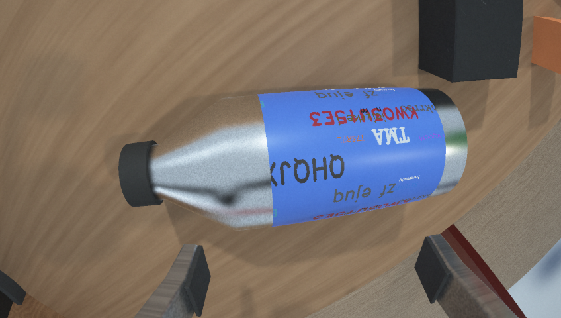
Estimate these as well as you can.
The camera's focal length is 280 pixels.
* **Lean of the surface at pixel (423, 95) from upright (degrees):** 10
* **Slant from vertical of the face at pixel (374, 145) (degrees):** 59
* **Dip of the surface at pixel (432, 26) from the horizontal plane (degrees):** 90
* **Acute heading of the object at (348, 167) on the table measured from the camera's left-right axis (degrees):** 1
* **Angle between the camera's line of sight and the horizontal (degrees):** 58
